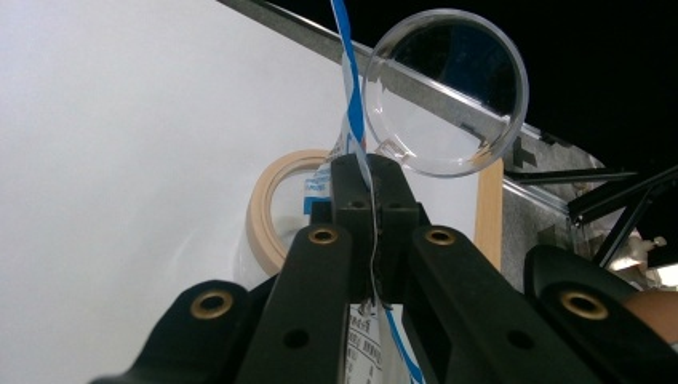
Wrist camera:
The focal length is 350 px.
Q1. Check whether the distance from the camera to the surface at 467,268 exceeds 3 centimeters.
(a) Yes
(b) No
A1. a

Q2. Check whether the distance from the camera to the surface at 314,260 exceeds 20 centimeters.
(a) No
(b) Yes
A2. a

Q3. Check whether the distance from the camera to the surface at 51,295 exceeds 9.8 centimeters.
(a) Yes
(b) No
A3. a

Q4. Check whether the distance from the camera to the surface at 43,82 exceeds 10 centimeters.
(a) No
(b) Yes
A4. b

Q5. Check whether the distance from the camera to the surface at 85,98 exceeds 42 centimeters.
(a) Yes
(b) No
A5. b

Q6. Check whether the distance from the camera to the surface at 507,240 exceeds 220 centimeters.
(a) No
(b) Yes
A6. a

